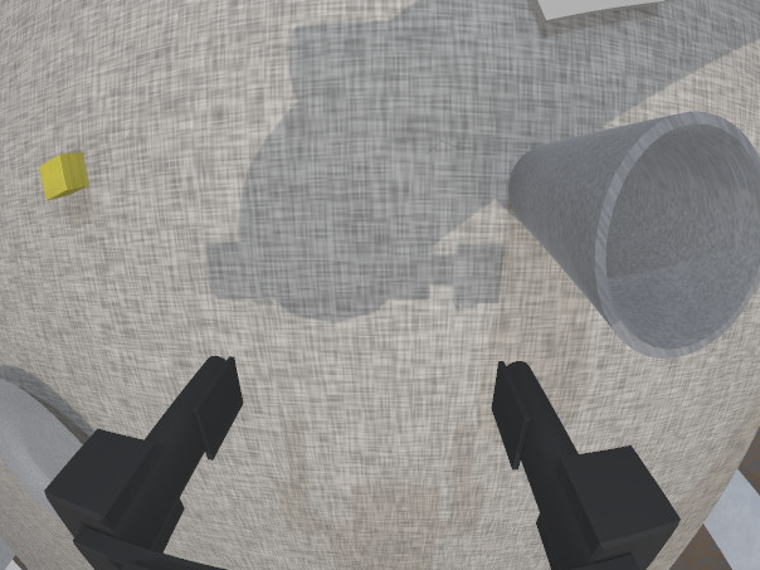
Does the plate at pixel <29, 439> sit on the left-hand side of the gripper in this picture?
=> yes
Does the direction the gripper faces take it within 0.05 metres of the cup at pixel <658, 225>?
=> no
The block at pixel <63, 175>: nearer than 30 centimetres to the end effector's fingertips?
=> yes
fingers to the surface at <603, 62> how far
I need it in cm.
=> approx 19.2 centimetres
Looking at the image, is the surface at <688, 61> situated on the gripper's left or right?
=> For the surface at <688, 61>, it's right.
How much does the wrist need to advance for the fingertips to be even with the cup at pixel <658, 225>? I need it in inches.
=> Looks like 0.6 inches.
